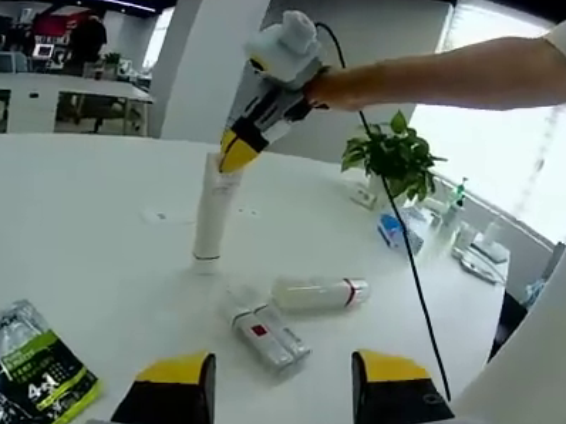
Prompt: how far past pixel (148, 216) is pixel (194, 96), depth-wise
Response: 204.7 centimetres

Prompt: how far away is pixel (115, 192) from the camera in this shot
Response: 55.6 centimetres

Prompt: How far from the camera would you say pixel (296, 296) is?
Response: 42.2 centimetres

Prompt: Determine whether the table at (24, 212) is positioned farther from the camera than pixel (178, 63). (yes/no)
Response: No

